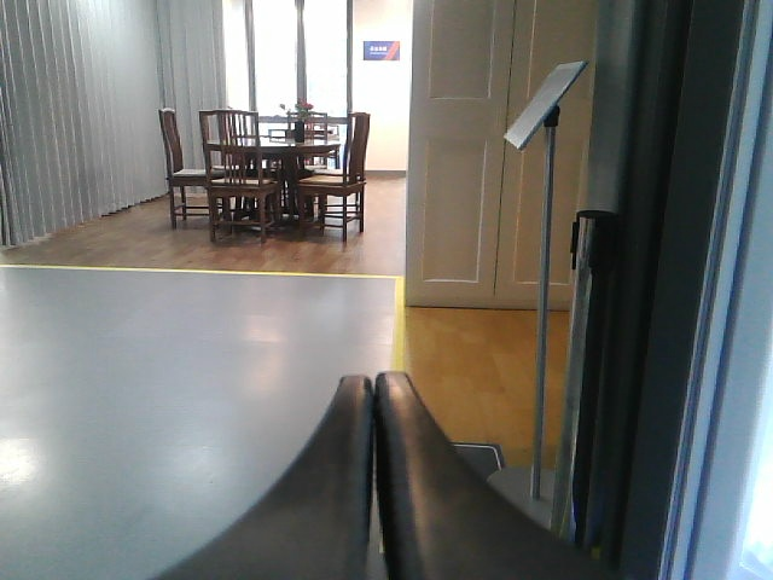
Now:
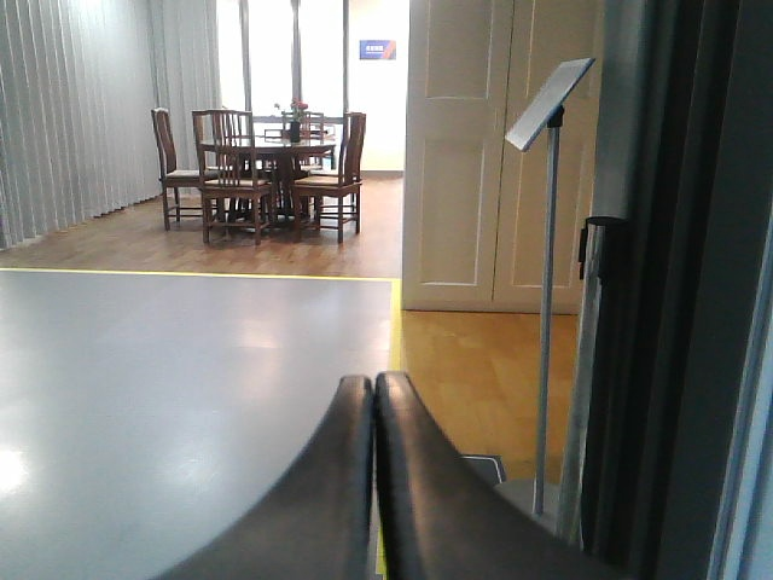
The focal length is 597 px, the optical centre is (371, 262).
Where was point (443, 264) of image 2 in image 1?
[446, 261]
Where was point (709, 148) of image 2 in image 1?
[670, 142]
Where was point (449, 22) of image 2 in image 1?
[452, 24]
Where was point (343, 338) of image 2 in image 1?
[347, 334]
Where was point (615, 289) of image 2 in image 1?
[605, 279]
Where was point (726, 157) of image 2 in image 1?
[682, 150]
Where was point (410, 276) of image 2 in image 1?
[413, 273]
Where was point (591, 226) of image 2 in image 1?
[582, 219]
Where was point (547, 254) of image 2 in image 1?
[544, 248]
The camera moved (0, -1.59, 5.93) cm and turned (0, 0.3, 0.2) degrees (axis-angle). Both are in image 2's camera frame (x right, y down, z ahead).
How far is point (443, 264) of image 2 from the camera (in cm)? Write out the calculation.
In image 1: (446, 261)
Lens distortion: small
With the camera's turn undone = (446, 261) rotated by (0, -0.3, -0.2) degrees = (443, 261)
Parallax in y = 261 - 264 = -3 px, too small to triangulate
Depth ≈ 321.6 cm
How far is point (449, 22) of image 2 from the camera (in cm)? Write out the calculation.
In image 1: (452, 24)
Lens distortion: small
With the camera's turn undone = (452, 24) rotated by (0, -0.3, -0.2) degrees = (448, 24)
Parallax in y = 24 - 22 = 2 px, too small to triangulate
Depth ≈ 288.8 cm
